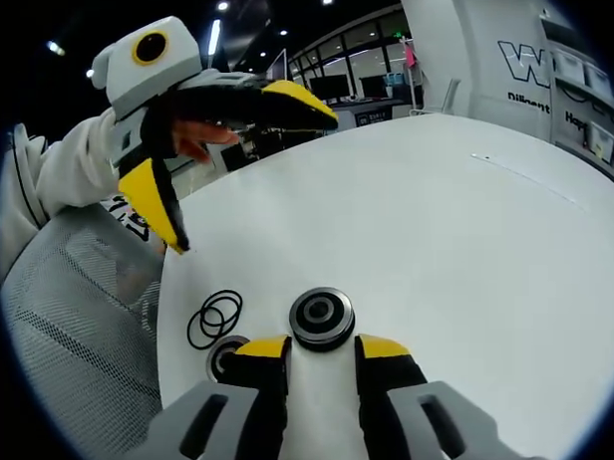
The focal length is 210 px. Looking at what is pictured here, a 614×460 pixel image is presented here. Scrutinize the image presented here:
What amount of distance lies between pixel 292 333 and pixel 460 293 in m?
0.128

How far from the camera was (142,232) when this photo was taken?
1.877ft

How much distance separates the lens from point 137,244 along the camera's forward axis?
0.840ft

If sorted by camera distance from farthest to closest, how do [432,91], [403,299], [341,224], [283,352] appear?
[432,91], [341,224], [403,299], [283,352]

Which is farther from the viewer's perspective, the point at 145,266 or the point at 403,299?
the point at 145,266

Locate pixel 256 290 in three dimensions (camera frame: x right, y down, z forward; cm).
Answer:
(-4.6, 5.4, 18.1)

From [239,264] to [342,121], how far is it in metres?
2.177

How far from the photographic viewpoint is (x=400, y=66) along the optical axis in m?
2.397

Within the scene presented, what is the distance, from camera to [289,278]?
18.3 centimetres

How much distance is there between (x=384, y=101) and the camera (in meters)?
1.844

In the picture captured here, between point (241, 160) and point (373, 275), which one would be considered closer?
point (373, 275)

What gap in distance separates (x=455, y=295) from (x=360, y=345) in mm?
89

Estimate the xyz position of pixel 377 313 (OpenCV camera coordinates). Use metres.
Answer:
(0.049, 0.058, 0.133)

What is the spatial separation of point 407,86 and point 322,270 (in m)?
2.702

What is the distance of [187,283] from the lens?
21.3 centimetres

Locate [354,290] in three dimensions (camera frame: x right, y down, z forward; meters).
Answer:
(0.036, 0.046, 0.155)

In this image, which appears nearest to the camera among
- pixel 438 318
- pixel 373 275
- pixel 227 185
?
pixel 438 318

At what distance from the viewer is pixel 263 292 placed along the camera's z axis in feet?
0.581

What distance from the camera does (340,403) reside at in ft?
0.291

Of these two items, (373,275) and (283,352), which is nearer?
(283,352)

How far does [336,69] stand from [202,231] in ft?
15.863

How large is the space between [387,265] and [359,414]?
11.9 cm

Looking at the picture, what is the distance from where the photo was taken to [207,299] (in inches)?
7.23
